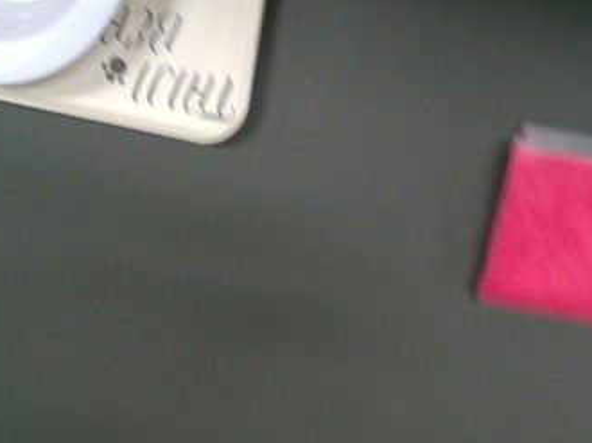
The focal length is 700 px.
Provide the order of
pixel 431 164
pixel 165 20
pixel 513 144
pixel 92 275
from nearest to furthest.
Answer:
pixel 513 144 < pixel 431 164 < pixel 165 20 < pixel 92 275

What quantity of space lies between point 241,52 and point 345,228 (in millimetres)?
146

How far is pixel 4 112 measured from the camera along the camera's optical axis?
0.563 meters

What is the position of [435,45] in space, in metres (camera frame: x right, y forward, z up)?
(0.095, 0.474, 0.120)

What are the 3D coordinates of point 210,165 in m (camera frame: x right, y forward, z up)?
(-0.062, 0.527, 0.041)

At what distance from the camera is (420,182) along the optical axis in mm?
489

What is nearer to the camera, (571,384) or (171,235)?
(571,384)

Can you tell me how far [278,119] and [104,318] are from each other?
21.5cm

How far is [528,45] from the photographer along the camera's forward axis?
1.505ft

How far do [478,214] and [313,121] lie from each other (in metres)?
0.135

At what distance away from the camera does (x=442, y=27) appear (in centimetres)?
47.1

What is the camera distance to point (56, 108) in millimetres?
550

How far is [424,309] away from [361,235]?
71 millimetres

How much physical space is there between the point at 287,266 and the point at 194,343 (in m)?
0.101

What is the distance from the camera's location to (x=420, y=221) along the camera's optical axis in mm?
493

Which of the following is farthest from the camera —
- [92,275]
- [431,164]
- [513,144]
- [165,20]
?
[92,275]

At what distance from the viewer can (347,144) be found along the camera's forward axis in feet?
1.636

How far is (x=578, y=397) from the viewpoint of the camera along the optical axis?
19.01 inches

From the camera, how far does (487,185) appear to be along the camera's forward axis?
47.8 centimetres

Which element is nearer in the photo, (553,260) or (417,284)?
(553,260)

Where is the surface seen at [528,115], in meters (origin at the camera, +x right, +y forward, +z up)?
(0.158, 0.465, 0.072)

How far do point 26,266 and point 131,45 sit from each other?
19.9 cm
